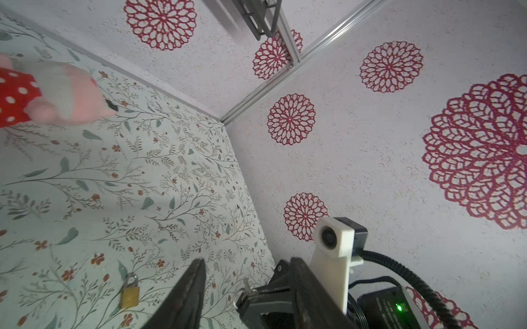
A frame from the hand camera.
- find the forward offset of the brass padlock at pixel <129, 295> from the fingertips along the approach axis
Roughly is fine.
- about 4 in
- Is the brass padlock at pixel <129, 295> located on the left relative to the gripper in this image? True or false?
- true
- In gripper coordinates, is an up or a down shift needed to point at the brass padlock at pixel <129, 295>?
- down
